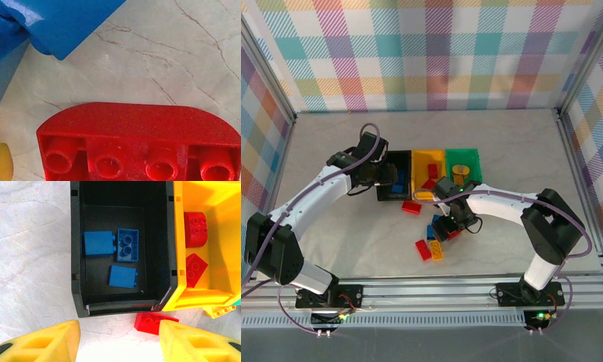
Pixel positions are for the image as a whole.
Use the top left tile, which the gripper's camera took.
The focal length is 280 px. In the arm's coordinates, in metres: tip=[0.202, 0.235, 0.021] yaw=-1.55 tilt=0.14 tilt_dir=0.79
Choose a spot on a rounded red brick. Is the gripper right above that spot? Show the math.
Rounded red brick: pixel (143, 160)
Where the gripper would land: (132, 156)
Offset right in the image ~ 0.004 m
Offset up in the image ~ 0.005 m
Image right, in the arm's axes = (cos(yaw), sin(yaw)) = (cos(-1.55), sin(-1.55)) = (0.021, -1.000)
Image up, in the arm's axes = (-sin(yaw), cos(yaw)) = (1.000, 0.021)
Move = offset right * image right + offset up * image up = 0.004 * (0.021, -1.000) + 0.005 * (1.000, 0.021) = (0.005, -0.004) m
Target = tip + move = (0.202, 0.235) + (0.005, -0.004) = (0.207, 0.231) m
Length of the move = sqrt(0.005**2 + (-0.004)**2) = 0.006 m
Lined up (within 0.02 m)? 0.006 < 0.02, so yes
